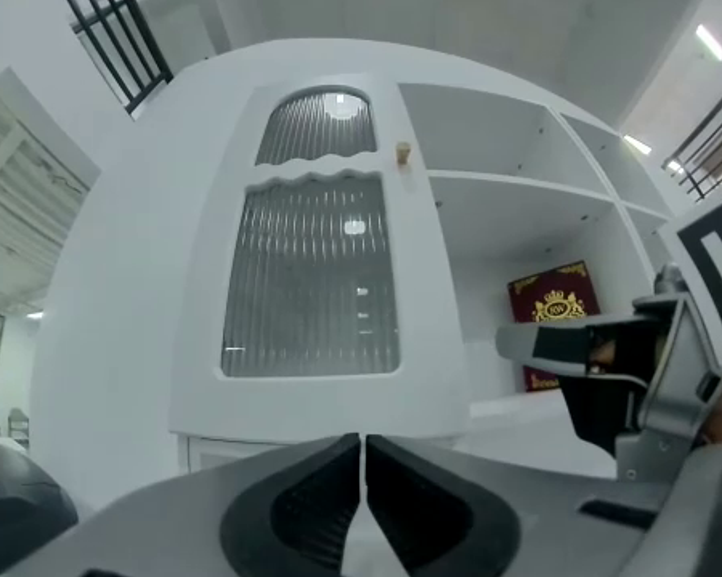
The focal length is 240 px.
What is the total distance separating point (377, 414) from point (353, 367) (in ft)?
0.16

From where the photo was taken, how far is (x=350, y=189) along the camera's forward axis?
0.30 metres

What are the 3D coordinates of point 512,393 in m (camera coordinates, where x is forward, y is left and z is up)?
(0.428, -0.319, -0.214)

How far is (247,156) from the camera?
337 millimetres

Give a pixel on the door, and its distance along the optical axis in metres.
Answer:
(315,282), 0.256 metres

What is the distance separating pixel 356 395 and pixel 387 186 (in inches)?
9.64

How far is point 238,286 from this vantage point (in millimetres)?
256

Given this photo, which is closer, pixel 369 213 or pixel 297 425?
pixel 297 425

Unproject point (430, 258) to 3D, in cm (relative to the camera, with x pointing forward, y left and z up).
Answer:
(25.3, -7.4, 3.2)

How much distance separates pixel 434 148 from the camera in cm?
61.5

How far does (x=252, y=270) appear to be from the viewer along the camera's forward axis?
26.5cm

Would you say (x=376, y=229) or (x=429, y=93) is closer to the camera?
(x=376, y=229)

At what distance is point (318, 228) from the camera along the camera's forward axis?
284 mm

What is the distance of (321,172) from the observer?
310 millimetres

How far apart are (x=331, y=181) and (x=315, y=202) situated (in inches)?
1.57

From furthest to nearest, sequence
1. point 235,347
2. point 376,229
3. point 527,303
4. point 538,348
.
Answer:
1. point 527,303
2. point 376,229
3. point 235,347
4. point 538,348

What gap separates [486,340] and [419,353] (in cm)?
34.5

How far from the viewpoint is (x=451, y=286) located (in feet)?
0.79
